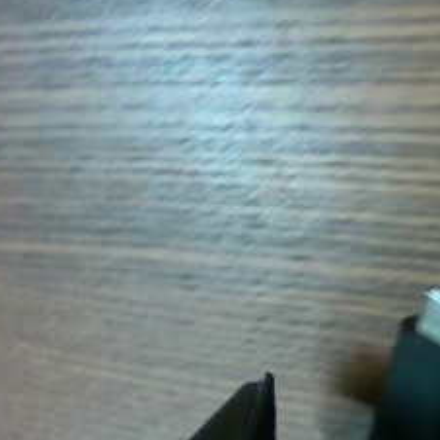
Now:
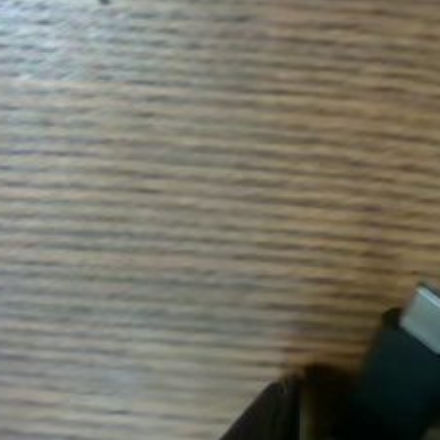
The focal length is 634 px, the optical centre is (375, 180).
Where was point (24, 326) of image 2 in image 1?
out of view
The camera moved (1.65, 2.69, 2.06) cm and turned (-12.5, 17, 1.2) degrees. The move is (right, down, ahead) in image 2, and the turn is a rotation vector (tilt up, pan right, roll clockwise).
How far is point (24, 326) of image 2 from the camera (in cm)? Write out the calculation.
Match in image 1: out of view, so can't triangulate
Estimated depth ≈ 9.3 cm
